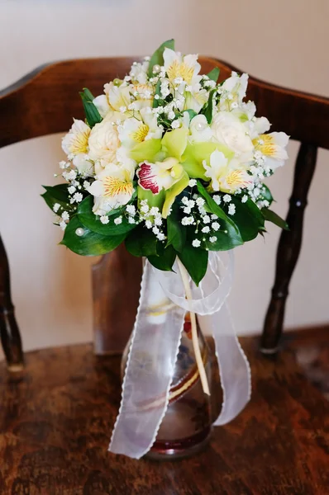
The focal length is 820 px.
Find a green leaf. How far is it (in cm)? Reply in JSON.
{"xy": [224, 223], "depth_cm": 77.9}
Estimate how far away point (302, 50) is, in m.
1.25
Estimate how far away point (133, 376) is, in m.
0.86
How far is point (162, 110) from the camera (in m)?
0.75
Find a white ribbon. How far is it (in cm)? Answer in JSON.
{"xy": [165, 352], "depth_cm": 85.2}
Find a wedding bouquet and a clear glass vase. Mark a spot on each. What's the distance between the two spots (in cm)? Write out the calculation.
Wedding bouquet: pixel (171, 218), depth ≈ 76.7 cm
Clear glass vase: pixel (184, 403), depth ≈ 87.6 cm
Gap in the image plane ≈ 19.4 cm
Depth gap = 87.6 − 76.7 = 10.9 cm
Straight-line distance = √(gap in the image plane² + depth gap²) = √(19.4² + 10.9²) = 22.3 cm
